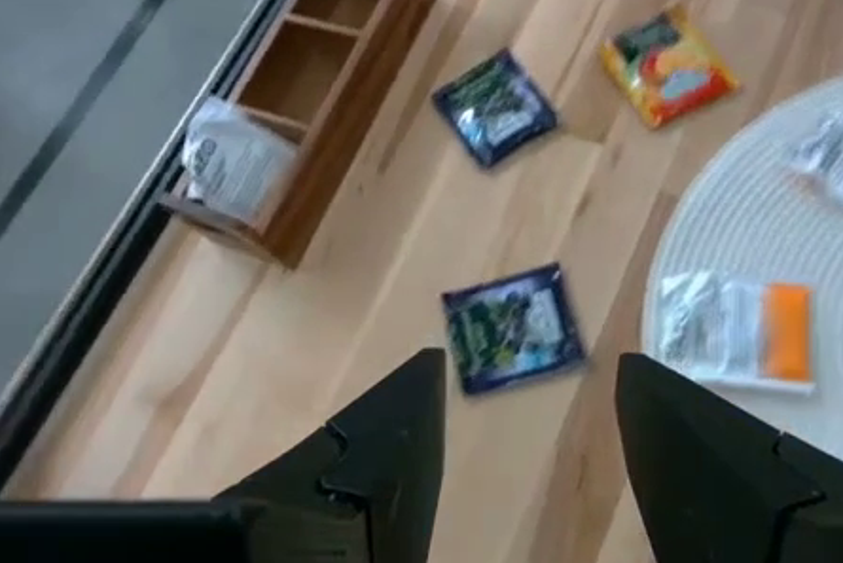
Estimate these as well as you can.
Operator: For grasp planning: is the width of the white-and-orange tea sachet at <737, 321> more than 100 mm? Answer yes or no.
Robot: no
Operator: Seen from the wrist camera, is moving the white-and-orange tea sachet toward the brown wooden three-compartment tray at <324, 65> a move to the right or to the left?
Robot: left
Operator: Should the white-and-orange tea sachet go down or up in the frame in order to reach the brown wooden three-compartment tray at <324, 65>?
Robot: up
